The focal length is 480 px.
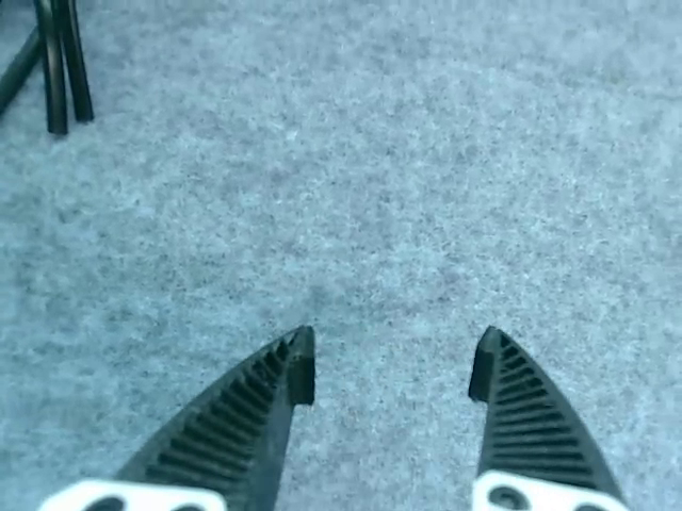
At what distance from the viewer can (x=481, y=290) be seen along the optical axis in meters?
0.16

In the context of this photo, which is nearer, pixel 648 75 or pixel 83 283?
pixel 83 283

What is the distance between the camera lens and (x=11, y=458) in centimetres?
12.5

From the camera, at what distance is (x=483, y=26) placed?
0.19 metres

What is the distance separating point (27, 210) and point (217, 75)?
72mm

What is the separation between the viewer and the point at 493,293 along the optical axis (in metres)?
0.16

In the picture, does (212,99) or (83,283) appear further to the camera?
(212,99)

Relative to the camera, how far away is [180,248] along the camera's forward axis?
0.15m

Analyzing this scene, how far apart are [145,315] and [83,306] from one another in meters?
0.02

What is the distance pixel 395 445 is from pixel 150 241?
0.10m

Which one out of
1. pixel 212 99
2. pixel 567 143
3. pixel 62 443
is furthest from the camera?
pixel 567 143

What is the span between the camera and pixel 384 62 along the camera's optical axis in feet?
0.58

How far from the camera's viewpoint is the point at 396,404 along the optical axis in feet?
0.49

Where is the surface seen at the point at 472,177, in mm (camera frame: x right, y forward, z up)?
(43, 172, 28)

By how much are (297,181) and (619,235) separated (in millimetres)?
120

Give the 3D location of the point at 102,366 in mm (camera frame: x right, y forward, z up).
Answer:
(-70, 135, -31)

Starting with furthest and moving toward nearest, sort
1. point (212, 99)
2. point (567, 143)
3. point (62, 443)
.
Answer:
point (567, 143)
point (212, 99)
point (62, 443)

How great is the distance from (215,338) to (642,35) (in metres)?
0.21

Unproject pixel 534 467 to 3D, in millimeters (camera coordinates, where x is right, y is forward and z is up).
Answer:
(30, 79, -35)

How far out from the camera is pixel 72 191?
0.474 ft

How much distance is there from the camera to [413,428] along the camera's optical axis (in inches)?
5.81

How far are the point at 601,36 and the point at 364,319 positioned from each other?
157 millimetres
